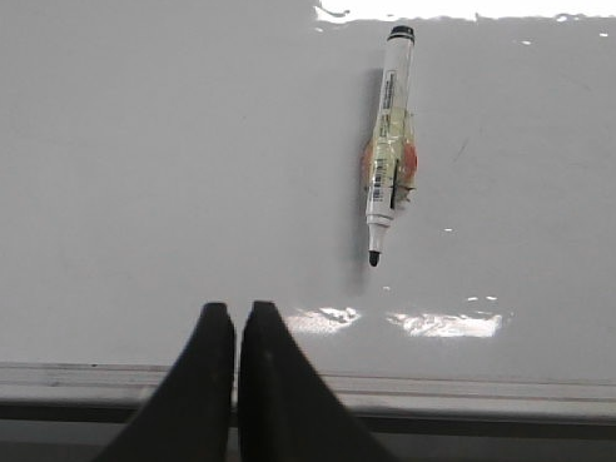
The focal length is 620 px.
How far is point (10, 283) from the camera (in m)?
0.343
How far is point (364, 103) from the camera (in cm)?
37.0
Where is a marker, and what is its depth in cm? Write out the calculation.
Pixel: (392, 165)
Edge pixels: (387, 229), (400, 26)
Span in pixels = sqrt((400 - 387)^2 + (229 - 26)^2) = 203 px
Actual span ≈ 11.6 cm
Depth = focal length * actual span / span in pixels = 620 * 11.6 / 203 = 35.4 cm
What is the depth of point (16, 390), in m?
0.329
